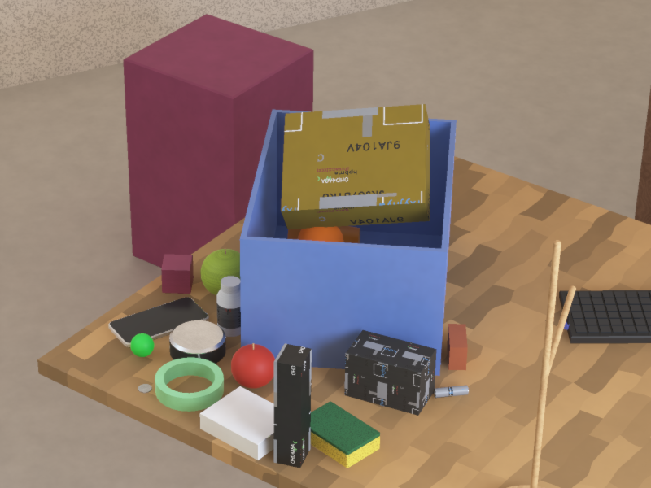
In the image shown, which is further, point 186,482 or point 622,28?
point 622,28

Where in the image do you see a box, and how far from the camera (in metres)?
[390,372], 2.686 metres

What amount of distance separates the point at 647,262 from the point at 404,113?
510 mm

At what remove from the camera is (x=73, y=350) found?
2.83 metres

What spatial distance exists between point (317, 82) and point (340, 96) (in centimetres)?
10.8

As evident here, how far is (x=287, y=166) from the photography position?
285.4cm

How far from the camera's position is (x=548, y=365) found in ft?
7.75

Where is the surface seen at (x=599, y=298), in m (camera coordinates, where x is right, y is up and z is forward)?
(0.434, -0.086, 2.946)

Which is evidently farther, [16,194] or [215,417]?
[16,194]

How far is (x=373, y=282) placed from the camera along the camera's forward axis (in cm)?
271.2

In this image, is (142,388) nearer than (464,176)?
Yes

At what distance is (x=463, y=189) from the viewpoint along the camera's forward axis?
3.25m

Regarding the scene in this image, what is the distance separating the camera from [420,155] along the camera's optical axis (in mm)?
2824

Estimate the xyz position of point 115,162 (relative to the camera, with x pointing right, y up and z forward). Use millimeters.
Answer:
(-571, 223, 5070)

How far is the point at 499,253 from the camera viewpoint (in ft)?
10.11

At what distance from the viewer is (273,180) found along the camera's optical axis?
303.1 cm

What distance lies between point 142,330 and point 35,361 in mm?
1481

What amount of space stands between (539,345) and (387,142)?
0.39 metres
